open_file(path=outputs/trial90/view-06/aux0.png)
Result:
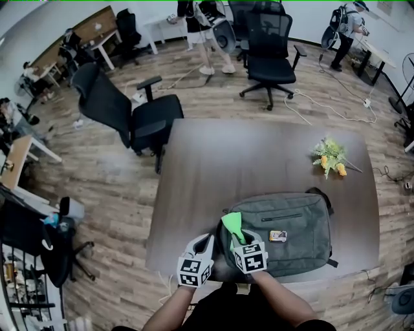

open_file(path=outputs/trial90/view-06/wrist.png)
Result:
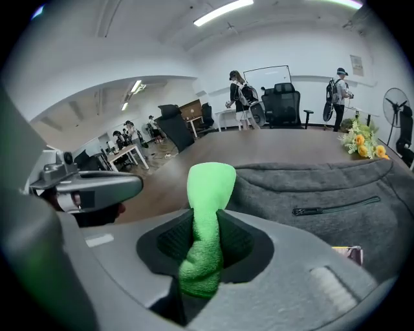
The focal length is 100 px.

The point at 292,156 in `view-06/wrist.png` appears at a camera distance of 24.7 centimetres.
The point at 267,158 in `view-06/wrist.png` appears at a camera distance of 27.8 centimetres.
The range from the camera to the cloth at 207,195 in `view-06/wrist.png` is 10.2 centimetres.
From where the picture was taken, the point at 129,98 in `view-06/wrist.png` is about 322.0 centimetres away.
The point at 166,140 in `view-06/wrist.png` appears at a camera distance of 500.1 centimetres.
